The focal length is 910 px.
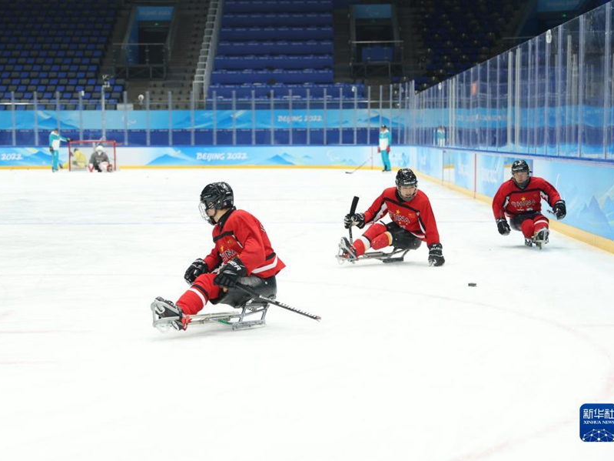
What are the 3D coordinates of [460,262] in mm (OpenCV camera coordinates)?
(1404, 295, 8299)

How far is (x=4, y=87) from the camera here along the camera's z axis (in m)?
35.5

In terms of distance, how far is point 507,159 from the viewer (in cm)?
1368

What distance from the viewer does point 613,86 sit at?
8809mm

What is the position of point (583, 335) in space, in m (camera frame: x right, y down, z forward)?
(1.55, 0.59, 5.09)

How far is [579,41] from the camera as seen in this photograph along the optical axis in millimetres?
10160

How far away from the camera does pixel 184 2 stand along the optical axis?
42397mm

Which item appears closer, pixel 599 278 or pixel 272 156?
pixel 599 278

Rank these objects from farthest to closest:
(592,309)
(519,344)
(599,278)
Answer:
(599,278), (592,309), (519,344)

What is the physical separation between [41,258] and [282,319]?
151 inches

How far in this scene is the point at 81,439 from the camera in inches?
130

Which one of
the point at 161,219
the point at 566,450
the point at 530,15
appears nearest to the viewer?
the point at 566,450

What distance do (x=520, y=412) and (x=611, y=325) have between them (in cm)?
203

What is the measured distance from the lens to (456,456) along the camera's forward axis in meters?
3.07

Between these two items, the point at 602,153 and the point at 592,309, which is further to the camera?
the point at 602,153

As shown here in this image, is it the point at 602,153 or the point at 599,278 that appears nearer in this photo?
the point at 599,278

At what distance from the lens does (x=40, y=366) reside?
440 centimetres

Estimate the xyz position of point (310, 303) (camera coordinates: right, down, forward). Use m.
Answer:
(0.02, 0.50, 6.18)

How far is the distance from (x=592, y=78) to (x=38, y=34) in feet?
112

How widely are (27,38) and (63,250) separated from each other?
32.9 meters

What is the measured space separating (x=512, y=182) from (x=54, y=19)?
3532 centimetres

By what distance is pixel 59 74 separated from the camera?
121 feet

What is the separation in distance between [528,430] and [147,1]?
40.7 metres
